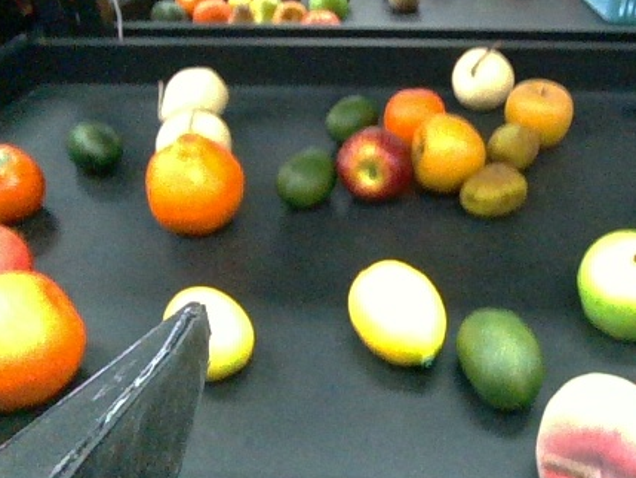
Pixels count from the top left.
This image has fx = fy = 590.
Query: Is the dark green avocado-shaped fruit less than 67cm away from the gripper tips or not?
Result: yes
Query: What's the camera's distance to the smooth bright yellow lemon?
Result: The depth is 44.6cm.
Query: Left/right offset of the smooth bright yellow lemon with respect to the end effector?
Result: Roughly 0.8cm to the left.
